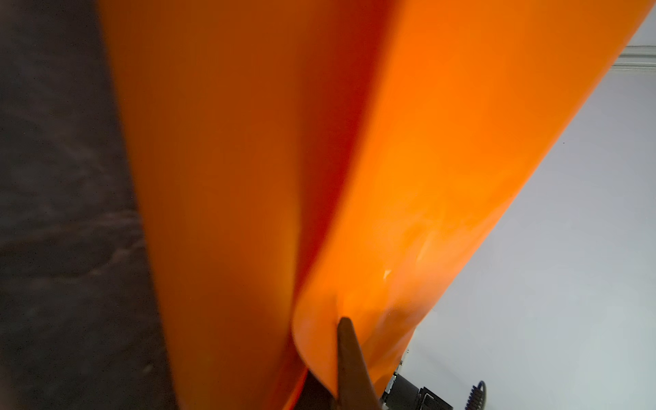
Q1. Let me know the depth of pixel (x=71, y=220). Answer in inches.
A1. Roughly 1.6in.

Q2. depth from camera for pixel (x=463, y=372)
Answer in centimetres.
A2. I'd estimate 71.9cm.

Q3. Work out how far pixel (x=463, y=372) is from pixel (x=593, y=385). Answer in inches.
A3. approx 11.4in

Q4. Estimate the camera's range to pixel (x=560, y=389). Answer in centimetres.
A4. It's about 60.0cm away.

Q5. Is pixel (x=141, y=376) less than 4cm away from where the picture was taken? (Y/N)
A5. N

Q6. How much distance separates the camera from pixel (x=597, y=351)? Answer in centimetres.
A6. Its depth is about 56.0cm.

